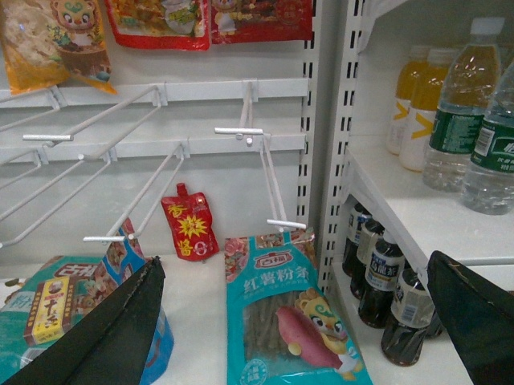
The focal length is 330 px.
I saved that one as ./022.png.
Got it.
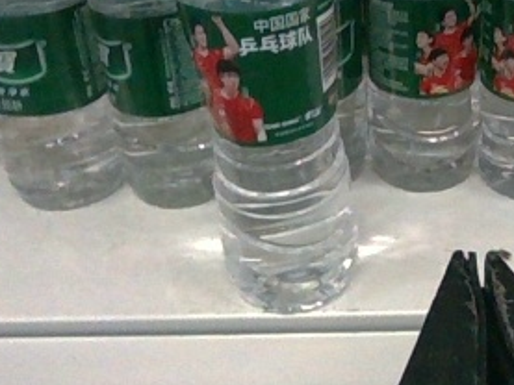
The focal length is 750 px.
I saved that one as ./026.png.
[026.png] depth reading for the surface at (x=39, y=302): 37.9 cm
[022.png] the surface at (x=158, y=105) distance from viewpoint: 52.9 cm
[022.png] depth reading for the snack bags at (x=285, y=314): 51.6 cm
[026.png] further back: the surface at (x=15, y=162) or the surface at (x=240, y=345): the surface at (x=15, y=162)
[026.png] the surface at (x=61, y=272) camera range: 39.3 cm
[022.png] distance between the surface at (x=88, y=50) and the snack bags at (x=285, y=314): 49.1 cm
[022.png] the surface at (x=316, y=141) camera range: 65.3 cm
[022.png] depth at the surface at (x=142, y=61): 52.2 cm
